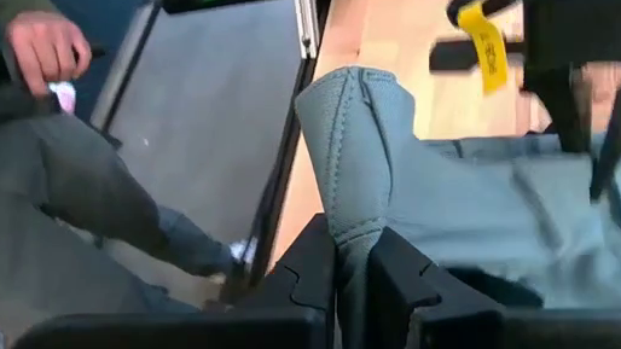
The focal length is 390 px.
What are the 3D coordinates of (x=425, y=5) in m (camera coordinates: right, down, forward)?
(0.132, -0.194, 0.442)

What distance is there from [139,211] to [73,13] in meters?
1.545

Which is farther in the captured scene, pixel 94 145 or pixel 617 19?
pixel 94 145

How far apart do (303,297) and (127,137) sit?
198.5 cm

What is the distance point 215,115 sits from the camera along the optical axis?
1.672 meters

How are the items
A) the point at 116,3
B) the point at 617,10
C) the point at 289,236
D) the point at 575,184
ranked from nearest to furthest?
the point at 617,10 < the point at 575,184 < the point at 289,236 < the point at 116,3

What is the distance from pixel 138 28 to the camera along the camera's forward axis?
214.7 cm

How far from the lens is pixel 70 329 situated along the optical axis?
3.5 centimetres

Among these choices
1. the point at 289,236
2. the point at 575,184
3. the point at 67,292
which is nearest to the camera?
the point at 575,184

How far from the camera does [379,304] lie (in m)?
0.075

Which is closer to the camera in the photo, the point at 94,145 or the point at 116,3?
the point at 94,145

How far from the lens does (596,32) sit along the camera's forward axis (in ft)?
0.504

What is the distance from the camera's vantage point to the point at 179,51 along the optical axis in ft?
6.393

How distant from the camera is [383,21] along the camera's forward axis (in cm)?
45.7

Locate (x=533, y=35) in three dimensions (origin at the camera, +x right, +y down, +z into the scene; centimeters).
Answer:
(9.7, -6.0, 16.7)

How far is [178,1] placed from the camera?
0.592m

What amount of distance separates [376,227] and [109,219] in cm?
78.9

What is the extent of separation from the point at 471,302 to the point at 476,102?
13.92 inches

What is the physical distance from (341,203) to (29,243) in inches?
26.83

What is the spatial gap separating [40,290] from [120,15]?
189.0 cm

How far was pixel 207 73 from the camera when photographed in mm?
1798

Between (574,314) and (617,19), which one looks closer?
(574,314)

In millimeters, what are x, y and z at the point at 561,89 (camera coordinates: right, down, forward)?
(137, -46, 212)
